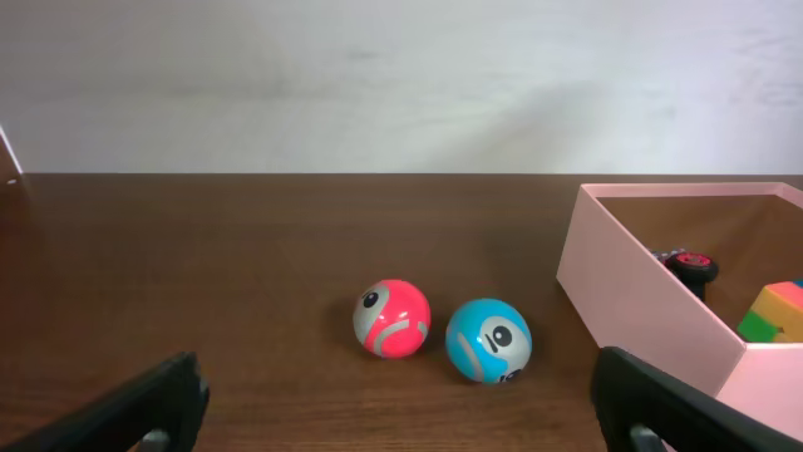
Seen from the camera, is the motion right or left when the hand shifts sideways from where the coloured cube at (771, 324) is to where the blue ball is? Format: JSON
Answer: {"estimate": "left"}
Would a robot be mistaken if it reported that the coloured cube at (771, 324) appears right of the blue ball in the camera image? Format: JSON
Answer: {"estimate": "no"}
